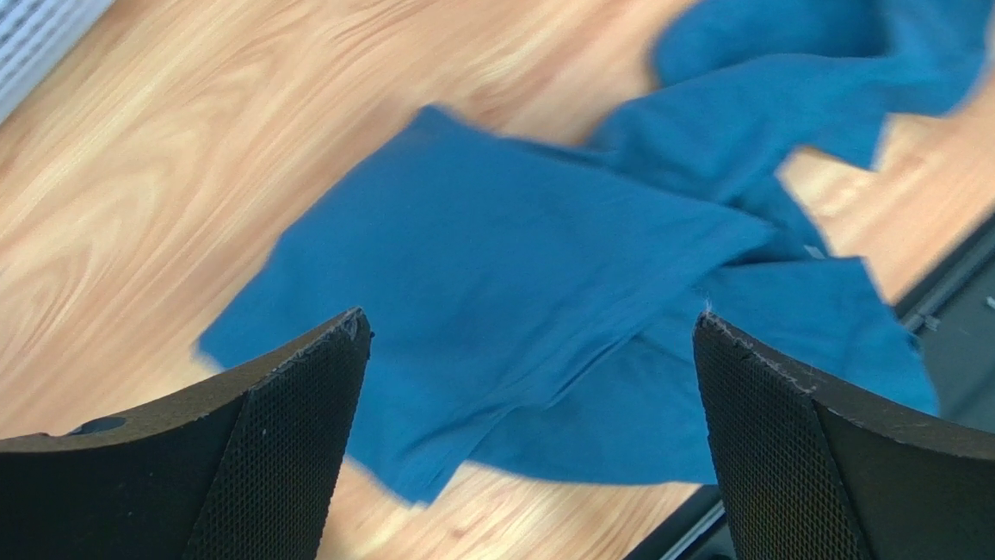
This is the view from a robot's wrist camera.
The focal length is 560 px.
Q: how far ahead of the gripper tips is the cloth at (518, 264) along its axis
(Unit: cm) Round it.
A: approximately 13 cm
